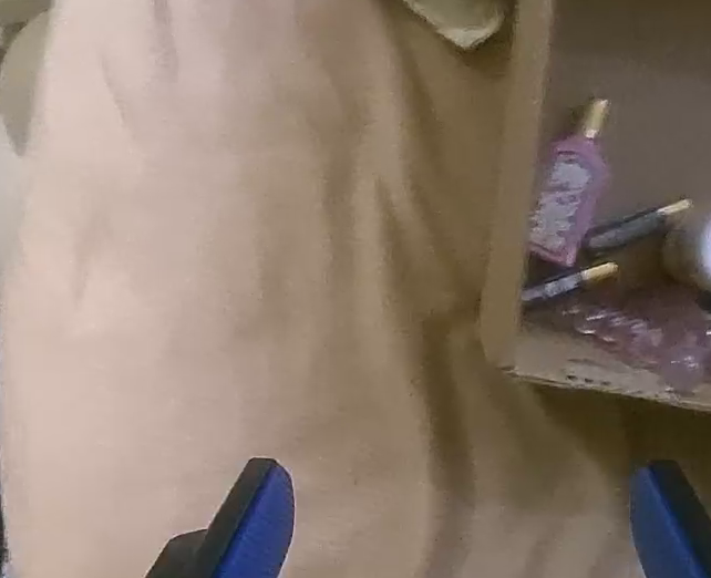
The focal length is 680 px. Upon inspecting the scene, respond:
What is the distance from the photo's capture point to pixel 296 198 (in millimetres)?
251

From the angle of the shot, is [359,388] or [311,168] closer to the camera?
[359,388]

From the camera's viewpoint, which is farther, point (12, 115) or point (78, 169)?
point (12, 115)

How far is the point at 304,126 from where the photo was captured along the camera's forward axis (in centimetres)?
26.2

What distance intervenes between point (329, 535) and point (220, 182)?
135 millimetres

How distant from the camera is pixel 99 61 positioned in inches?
11.36

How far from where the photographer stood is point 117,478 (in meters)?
0.220

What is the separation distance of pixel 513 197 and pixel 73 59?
0.244 m

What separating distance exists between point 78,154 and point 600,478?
0.241 metres

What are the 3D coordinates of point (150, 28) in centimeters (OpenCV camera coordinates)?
(-9.8, -11.8, 29.0)

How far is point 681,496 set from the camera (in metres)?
0.095

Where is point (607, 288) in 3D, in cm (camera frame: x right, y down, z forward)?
(8.7, 0.0, 22.6)

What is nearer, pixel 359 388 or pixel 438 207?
pixel 359 388

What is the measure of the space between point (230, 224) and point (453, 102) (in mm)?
98

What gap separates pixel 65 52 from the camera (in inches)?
11.68

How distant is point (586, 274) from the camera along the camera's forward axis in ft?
0.745

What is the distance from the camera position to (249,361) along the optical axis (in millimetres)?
230

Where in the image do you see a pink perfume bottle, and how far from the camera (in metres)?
(565, 192), 0.222 metres
